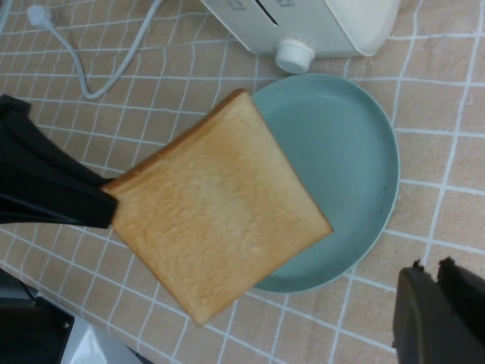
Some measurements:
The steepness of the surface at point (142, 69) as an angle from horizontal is 0°.
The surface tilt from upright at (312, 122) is 87°.
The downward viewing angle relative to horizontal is 50°.
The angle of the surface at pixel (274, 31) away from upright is 5°.
